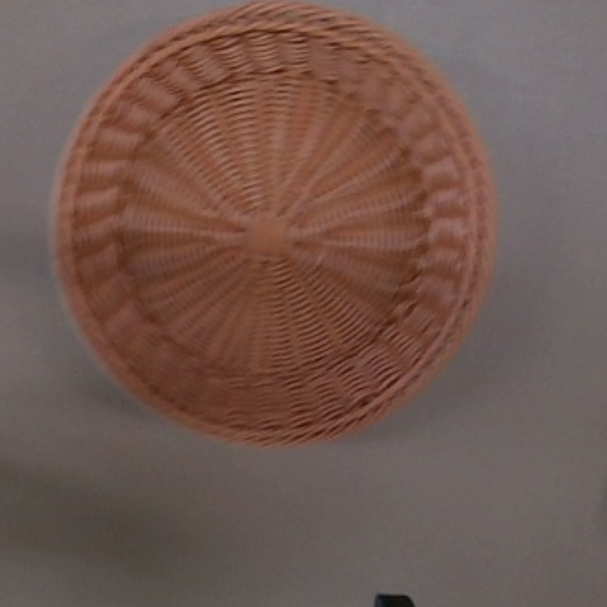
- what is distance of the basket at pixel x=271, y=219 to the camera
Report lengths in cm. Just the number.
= 51.7
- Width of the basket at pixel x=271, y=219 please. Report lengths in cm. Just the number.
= 29.2
